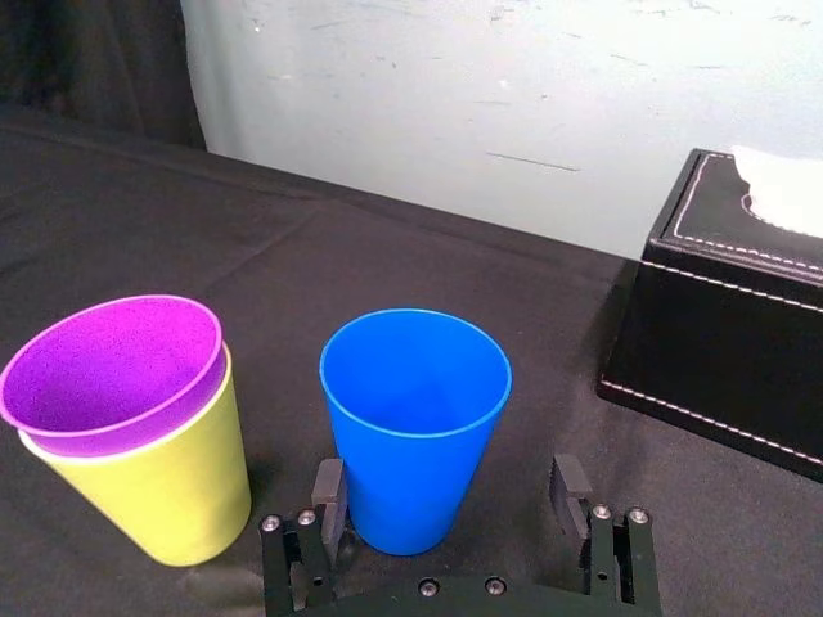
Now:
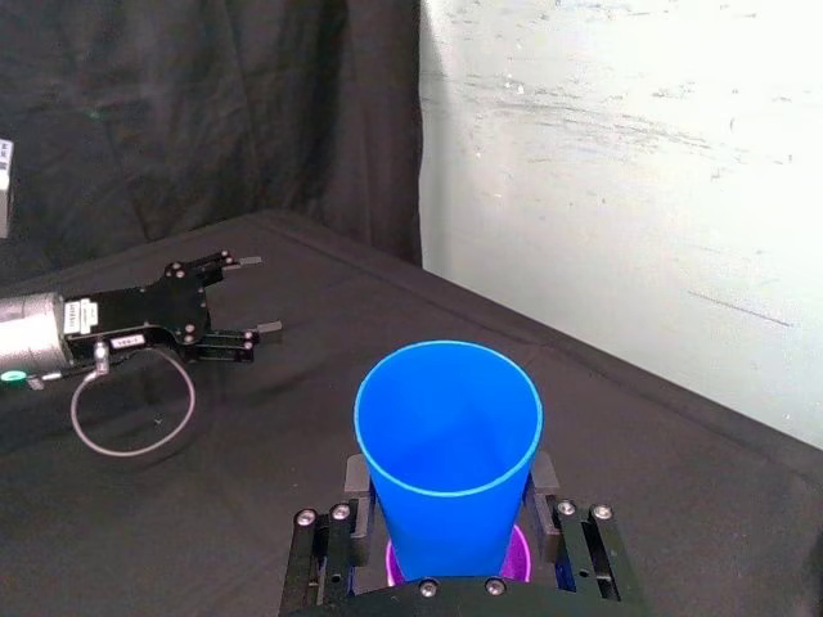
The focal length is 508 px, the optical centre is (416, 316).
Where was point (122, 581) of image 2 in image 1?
out of view
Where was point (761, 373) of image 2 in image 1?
[560, 225]
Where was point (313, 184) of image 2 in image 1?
[50, 71]
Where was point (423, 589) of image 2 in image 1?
on the gripper
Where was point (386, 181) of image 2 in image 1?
[149, 65]
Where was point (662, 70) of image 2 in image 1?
out of view
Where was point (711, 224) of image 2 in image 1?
[497, 74]
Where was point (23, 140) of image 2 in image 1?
out of view
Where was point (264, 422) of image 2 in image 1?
out of view
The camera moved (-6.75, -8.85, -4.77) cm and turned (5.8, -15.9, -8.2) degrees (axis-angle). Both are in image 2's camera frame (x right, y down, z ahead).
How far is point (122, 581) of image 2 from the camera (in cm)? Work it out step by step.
Match in image 1: out of view, so can't triangulate
Depth: about 31.7 cm
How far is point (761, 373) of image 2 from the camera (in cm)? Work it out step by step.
Match in image 1: (560, 225)
Lens distortion: small
With the camera's turn undone = (560, 225) rotated by (-5.8, 15.9, 8.2) degrees = (737, 304)
Parallax in y = 304 - 373 = -69 px
Pixels from centre = 304 - 316 = -12 px
Depth = (focal length * move down - pixels from centre * move ahead) / parallax = (508 * (-8.85) - (-12) * (-4.77)) / (-69) = (-4495.8 - 57.24) / (-69) = -4553.04 / (-69) = 66.0 cm
